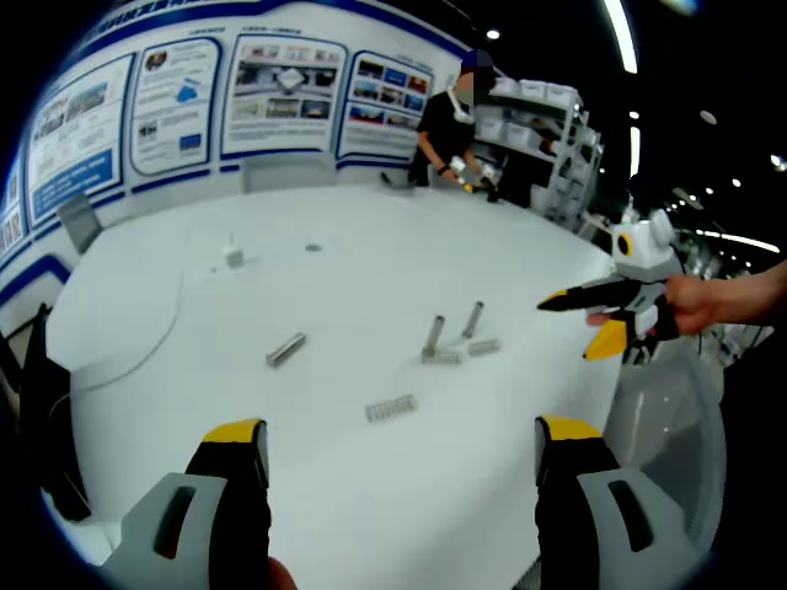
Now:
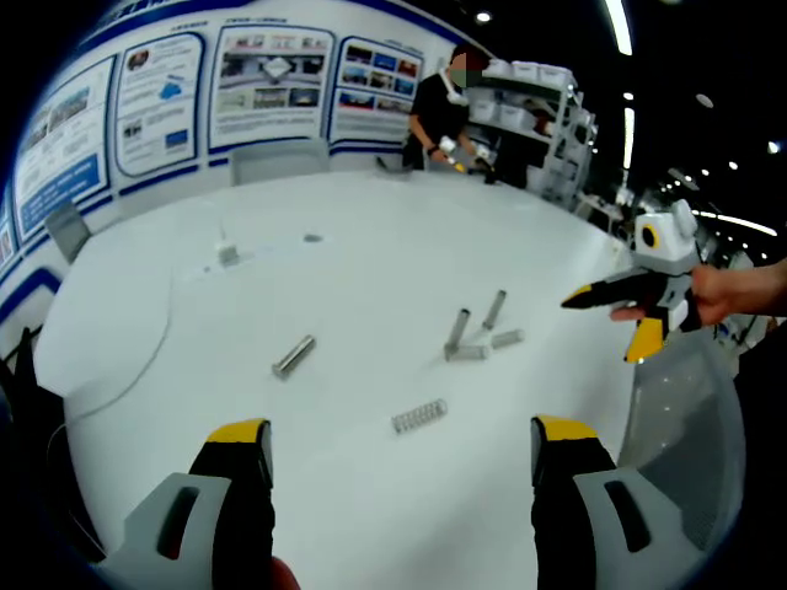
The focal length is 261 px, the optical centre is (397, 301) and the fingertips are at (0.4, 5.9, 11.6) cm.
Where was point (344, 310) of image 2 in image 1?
[336, 313]
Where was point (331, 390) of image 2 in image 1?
[316, 381]
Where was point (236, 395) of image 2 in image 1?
[232, 381]
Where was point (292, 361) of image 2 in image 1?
[284, 354]
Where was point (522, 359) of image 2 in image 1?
[497, 366]
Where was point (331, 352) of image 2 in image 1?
[320, 349]
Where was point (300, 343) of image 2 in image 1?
[292, 338]
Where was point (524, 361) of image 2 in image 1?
[500, 368]
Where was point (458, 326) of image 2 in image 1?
[434, 331]
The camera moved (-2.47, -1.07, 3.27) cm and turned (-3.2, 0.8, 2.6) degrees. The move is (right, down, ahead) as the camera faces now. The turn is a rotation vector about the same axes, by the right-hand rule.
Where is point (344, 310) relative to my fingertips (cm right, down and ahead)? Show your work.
Same point in image 1: (336, 313)
Lens distortion: too large to triangulate
Depth ~ 32.8 cm
Right of the camera = (x - centre x) * depth / focal length = (344 - 397) * 32.8 / 261 = -6.7 cm
Down from the camera = (y - centre y) * depth / focal length = (310 - 301) * 32.8 / 261 = 1.1 cm
From the fingertips = (right, down, depth) - fingertips = (-6.7, 1.1, 32.8) - (0.4, 5.9, 11.6) = (-7.1, -4.8, 21.2) cm
Would the fingertips close on that exact spot? no
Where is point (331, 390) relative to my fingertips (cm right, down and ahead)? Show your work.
Same point in image 1: (316, 381)
Lens distortion: small
With the camera's turn undone = (316, 381) rotated by (3.2, -0.8, -2.6) degrees = (317, 369)
Parallax in y = 369 - 390 = -21 px
Pixels from centre = 369 - 301 = 68 px
Depth = (focal length * move down - pixels from centre * move ahead) / parallax = (261 * (-1.07) - 68 * 3.27) / (-21) = (-279.27 - 222.36) / (-21) = -501.63 / (-21) = 23.9 cm
Right of the camera ~ -6.5 cm
Down from the camera ~ 8.7 cm
From the fingertips = (right, down, depth) - fingertips = (-6.5, 8.7, 23.9) - (0.4, 5.9, 11.6) = (-6.9, 2.8, 12.3) cm
Would the fingertips close on that exact spot? no
